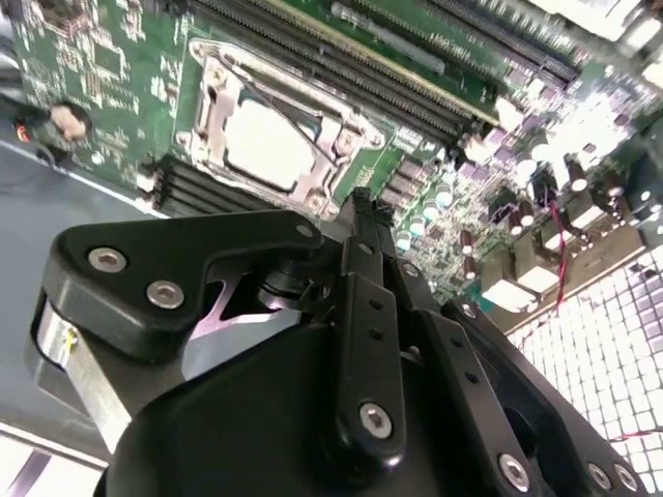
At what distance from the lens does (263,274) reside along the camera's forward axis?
108 mm

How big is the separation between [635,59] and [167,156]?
0.222 m

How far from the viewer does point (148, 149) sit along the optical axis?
244 mm

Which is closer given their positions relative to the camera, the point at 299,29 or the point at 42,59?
the point at 299,29

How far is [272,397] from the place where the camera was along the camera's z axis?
0.218 feet

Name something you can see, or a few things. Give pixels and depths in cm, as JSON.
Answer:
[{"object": "cpu cover", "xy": [212, 116], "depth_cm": 20.9}]

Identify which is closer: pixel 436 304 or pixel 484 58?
pixel 436 304

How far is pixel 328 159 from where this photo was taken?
0.213 meters

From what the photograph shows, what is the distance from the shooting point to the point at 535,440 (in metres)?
0.089

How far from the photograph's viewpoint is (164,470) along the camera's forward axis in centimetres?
4.9

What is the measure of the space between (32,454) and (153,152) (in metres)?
0.263

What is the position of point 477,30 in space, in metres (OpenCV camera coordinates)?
(0.054, -0.080, 0.151)

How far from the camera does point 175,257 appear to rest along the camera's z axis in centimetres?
8.1

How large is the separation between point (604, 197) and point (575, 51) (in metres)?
0.069

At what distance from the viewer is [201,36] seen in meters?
0.187

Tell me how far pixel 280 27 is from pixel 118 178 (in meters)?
0.158

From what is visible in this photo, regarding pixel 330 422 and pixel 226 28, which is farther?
pixel 226 28

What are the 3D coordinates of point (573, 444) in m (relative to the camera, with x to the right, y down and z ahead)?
(0.048, 0.040, 0.081)
